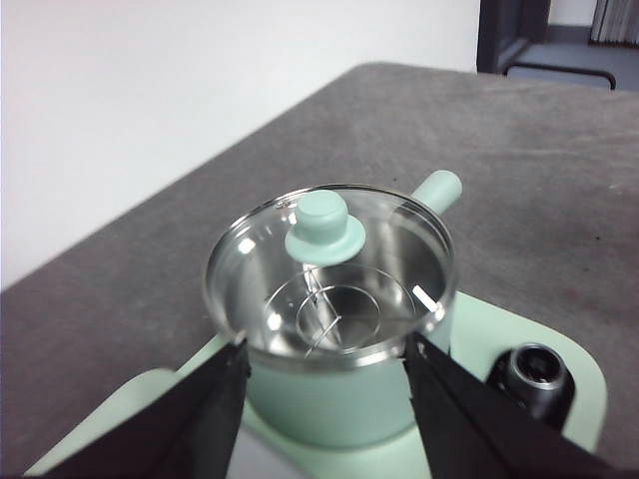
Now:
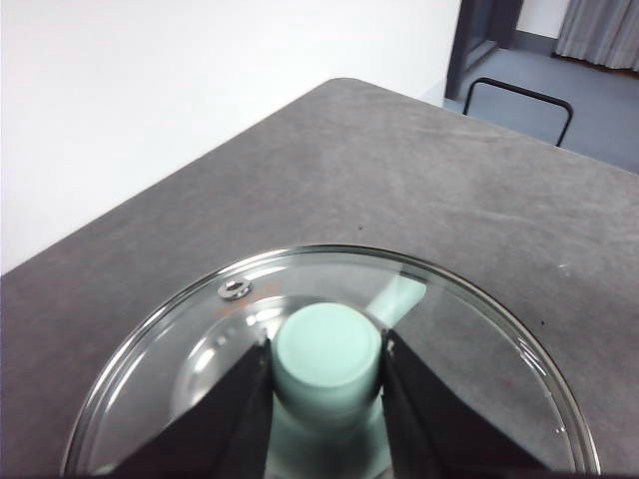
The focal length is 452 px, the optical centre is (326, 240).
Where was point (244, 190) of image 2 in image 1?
[279, 162]
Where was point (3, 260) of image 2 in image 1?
[65, 238]
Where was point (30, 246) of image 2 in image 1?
[88, 226]
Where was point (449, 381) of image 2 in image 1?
[495, 282]
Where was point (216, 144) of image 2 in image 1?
[251, 129]
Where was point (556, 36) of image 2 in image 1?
[590, 23]
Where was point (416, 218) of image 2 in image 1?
[452, 164]
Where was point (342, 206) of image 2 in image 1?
[376, 163]
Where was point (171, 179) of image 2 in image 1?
[211, 162]
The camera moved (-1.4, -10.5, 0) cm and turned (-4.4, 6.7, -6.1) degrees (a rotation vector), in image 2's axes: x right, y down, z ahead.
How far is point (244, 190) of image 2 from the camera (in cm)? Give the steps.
Same point in image 1: (279, 162)
Lens distortion: small
Without the rotation = (279, 162) rotated by (4.4, -6.7, 6.1) degrees = (234, 116)
Shift in y = 116 − 190 = -74 px
Pixels from centre = 116 − 240 = -124 px
Depth = (focal length × move down − pixels from centre × move ahead) / shift = (452 × (-10.5) − (-124) × 0) / (-74) = (-4746 − 0) / (-74) = -4746 / (-74) = 64.1 cm
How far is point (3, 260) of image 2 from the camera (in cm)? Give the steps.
Same point in image 1: (65, 238)
Lens distortion: small
Without the rotation = (65, 238) rotated by (4.4, -6.7, 6.1) degrees = (-9, 169)
Shift in y = 169 − 260 = -91 px
Pixels from centre = 169 − 240 = -71 px
Depth = (focal length × move down − pixels from centre × move ahead) / shift = (452 × (-10.5) − (-71) × 0) / (-91) = (-4746 − 0) / (-91) = -4746 / (-91) = 52.2 cm
